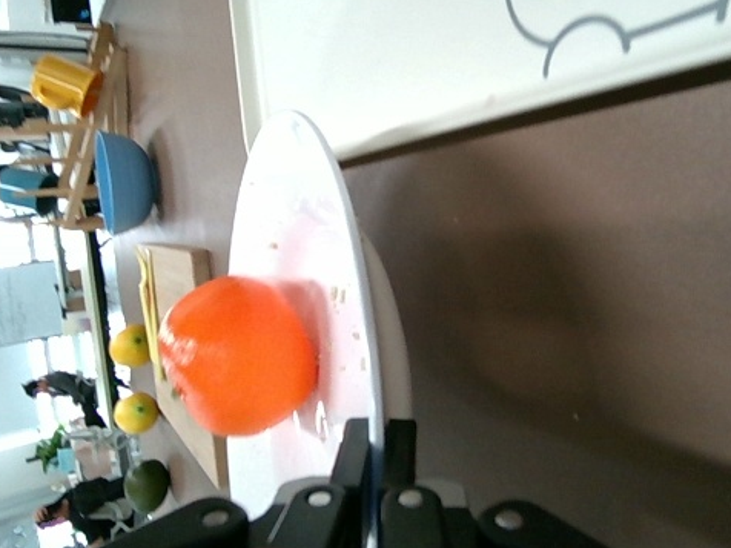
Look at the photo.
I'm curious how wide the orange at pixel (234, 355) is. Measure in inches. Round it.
around 2 inches
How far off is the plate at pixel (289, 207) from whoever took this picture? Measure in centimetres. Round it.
around 25 centimetres
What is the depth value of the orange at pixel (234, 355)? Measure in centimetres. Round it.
around 24 centimetres
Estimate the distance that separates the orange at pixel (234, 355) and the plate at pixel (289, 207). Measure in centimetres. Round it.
around 6 centimetres
